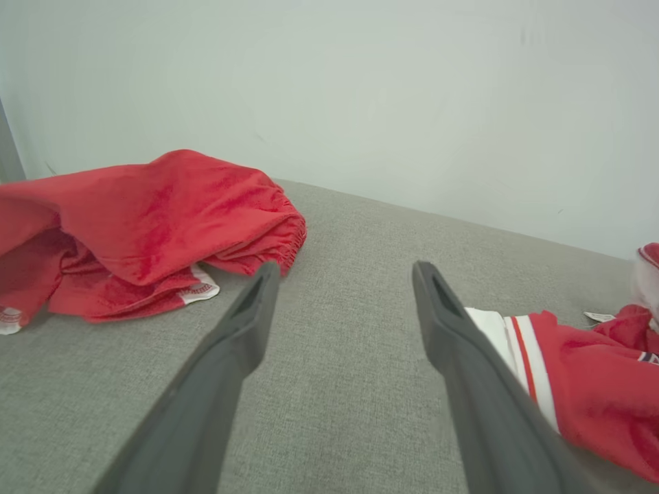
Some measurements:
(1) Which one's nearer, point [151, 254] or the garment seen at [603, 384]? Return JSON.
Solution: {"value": "garment seen at [603, 384]"}
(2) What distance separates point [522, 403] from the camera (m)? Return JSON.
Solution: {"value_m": 0.06}
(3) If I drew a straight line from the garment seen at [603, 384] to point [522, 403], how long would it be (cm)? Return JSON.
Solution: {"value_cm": 18}
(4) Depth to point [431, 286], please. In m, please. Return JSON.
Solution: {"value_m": 0.09}
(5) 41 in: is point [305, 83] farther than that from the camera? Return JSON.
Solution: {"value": false}
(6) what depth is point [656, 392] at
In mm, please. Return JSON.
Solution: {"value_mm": 169}
